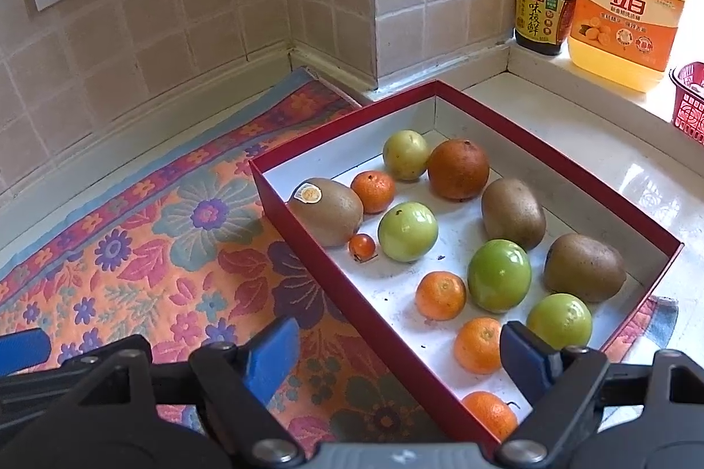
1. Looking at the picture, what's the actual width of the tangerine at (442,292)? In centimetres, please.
3.8 cm.
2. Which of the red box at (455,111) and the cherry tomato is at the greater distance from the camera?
The red box.
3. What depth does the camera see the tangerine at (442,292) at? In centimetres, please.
30.8 cm.
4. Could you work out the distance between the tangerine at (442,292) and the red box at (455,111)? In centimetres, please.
21.9 cm.
